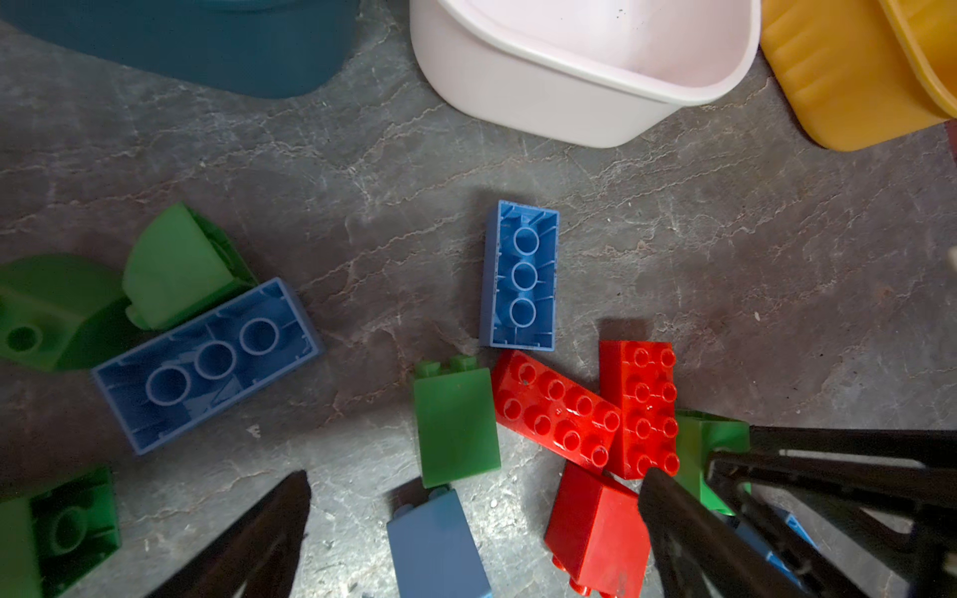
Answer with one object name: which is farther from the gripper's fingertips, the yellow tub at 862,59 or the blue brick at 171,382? the yellow tub
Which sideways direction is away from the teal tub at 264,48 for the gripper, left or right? right
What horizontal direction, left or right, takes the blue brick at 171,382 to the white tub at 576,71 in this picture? right
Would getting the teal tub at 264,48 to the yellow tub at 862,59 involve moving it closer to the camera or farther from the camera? farther
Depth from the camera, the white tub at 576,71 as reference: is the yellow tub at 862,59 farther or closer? farther
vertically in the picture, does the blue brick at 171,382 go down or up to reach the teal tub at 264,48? up
